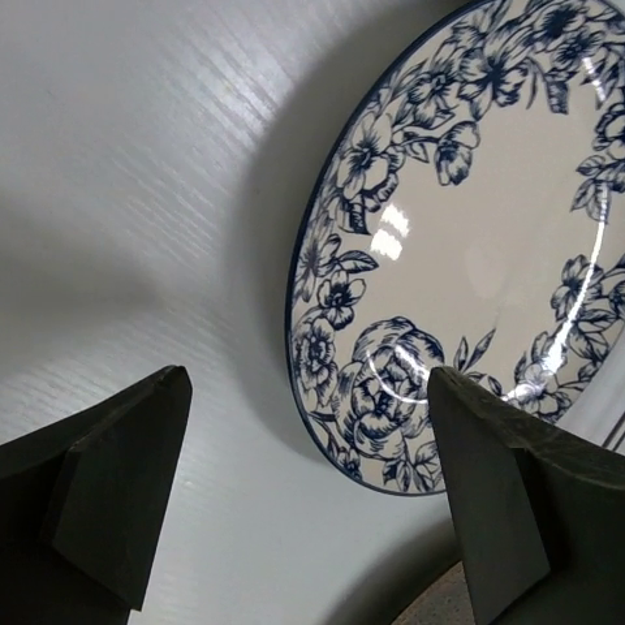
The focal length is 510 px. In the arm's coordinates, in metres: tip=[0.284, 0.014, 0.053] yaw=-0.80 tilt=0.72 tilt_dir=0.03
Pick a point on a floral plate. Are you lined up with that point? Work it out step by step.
Floral plate: pixel (492, 235)
Where the gripper would land if lowered straight down: (251, 328)
Offset right in the image ≈ 0.112 m
Offset up in the image ≈ 0.022 m
Image right, in the arm's axes = (cos(yaw), sin(yaw)) = (cos(-0.80), sin(-0.80)) = (0.697, -0.717)
Image up, in the arm's axes = (-sin(yaw), cos(yaw)) = (0.717, 0.697)
Move = offset right × image right + offset up × image up = 0.112 × (0.697, -0.717) + 0.022 × (0.717, 0.697) = (0.094, -0.065) m
Goal = tip + move = (0.284, 0.014) + (0.094, -0.065) = (0.378, -0.051) m
Length of the move = √(0.094² + (-0.065)²) = 0.114 m
Lined up (within 0.02 m)? 0.114 ≥ 0.02, so no
